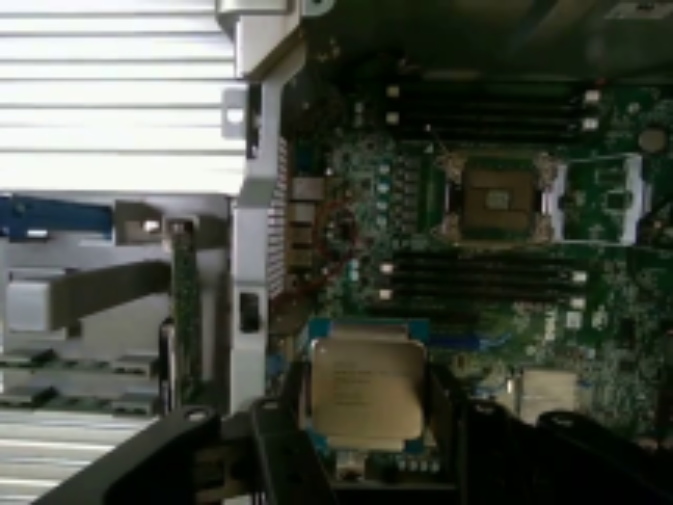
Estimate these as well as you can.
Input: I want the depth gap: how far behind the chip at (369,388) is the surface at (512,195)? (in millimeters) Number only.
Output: 194
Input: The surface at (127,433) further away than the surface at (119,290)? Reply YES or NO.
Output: YES
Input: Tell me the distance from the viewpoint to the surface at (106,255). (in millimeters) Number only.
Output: 370
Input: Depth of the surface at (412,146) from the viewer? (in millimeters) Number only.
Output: 338
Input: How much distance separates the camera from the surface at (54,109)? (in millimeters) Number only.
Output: 370
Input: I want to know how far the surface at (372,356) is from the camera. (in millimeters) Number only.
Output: 137
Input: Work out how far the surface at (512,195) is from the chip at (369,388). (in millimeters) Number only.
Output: 252
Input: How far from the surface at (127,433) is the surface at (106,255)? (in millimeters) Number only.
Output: 162
